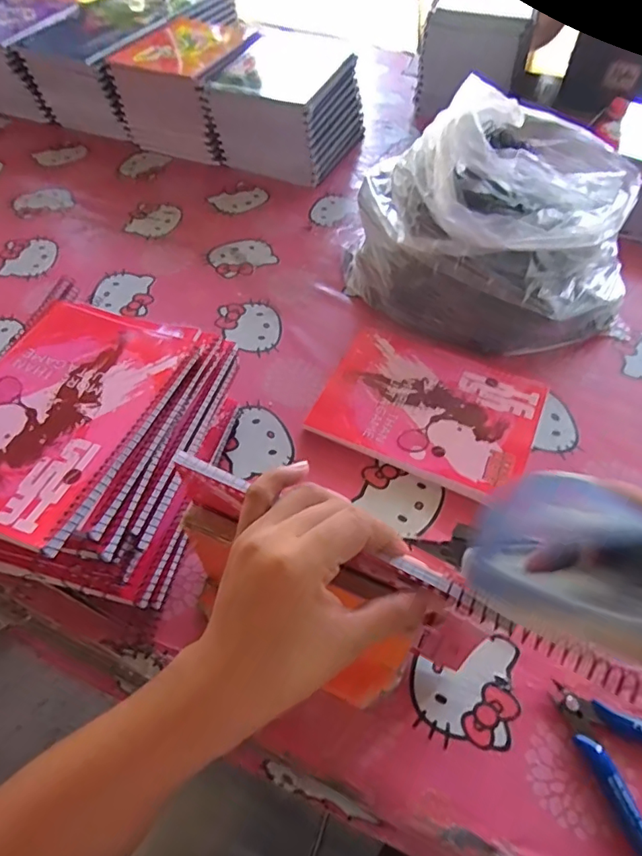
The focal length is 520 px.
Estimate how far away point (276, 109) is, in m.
0.726
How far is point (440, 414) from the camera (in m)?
0.495
